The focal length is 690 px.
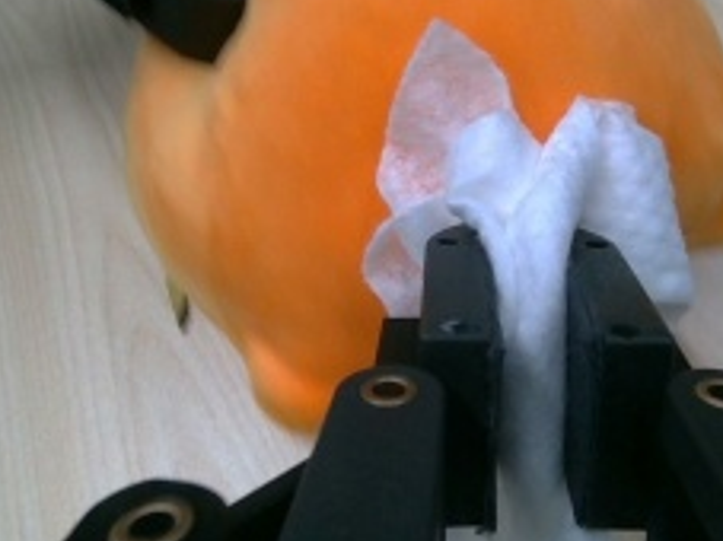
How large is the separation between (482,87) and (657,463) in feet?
0.199

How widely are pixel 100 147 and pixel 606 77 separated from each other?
197mm

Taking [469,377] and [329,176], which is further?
[329,176]

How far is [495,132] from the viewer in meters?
0.100

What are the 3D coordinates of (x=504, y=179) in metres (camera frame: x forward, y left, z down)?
(0.094, -0.020, -0.013)

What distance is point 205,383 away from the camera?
0.190 meters

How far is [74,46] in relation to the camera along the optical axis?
29.6 cm

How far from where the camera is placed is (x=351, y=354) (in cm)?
12.3

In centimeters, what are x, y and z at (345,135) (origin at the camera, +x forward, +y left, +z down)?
(11.8, 0.2, -2.3)

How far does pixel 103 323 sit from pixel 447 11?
139 millimetres

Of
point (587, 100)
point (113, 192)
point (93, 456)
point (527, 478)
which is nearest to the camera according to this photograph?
point (527, 478)

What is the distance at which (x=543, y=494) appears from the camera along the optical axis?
0.081 meters

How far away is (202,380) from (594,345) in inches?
5.44

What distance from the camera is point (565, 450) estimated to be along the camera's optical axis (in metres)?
0.081

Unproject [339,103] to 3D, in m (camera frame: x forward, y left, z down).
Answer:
(0.122, 0.004, -0.029)

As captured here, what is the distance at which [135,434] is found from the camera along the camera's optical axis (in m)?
0.186

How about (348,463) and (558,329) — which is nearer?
(348,463)

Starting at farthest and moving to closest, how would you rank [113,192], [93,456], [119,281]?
[113,192], [119,281], [93,456]

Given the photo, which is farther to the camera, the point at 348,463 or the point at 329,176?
the point at 329,176

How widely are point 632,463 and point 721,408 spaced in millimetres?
14

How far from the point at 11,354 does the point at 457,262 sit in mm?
167

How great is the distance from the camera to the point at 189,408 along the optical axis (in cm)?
18.7

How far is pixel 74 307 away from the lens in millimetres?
215
